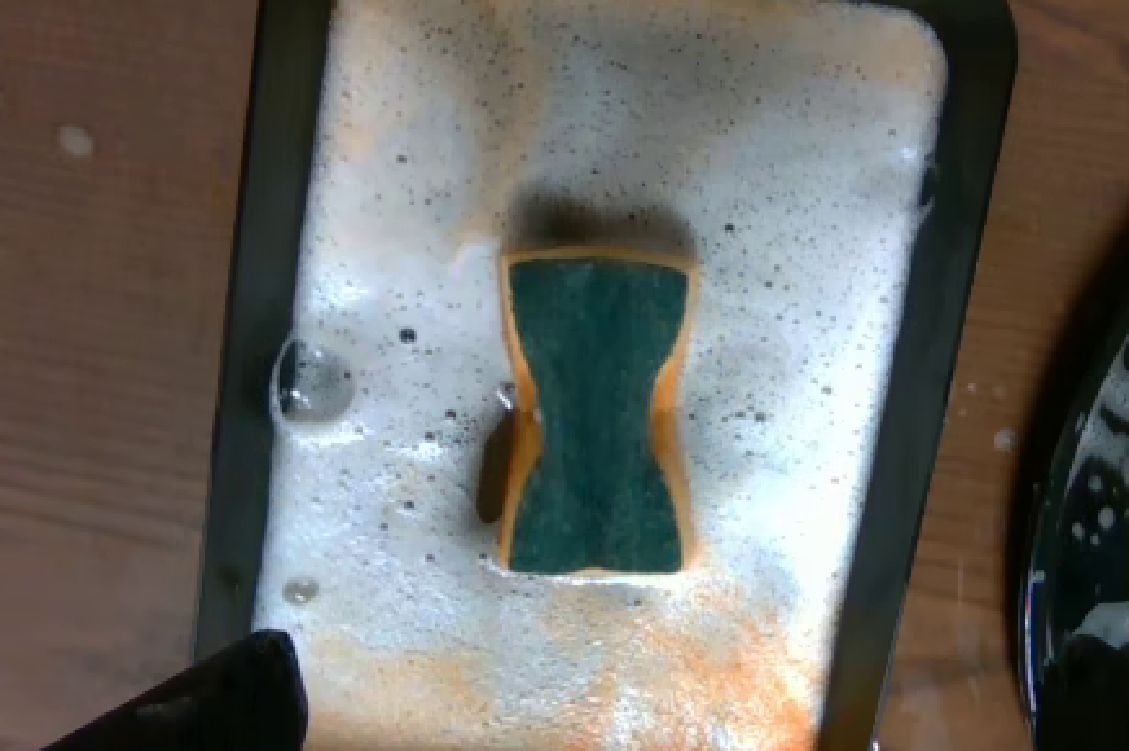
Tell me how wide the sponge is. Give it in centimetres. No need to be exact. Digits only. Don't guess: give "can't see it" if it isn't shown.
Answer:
5
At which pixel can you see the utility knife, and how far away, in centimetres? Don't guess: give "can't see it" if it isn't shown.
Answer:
can't see it
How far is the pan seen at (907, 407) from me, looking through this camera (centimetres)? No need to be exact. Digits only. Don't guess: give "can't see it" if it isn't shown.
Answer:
26
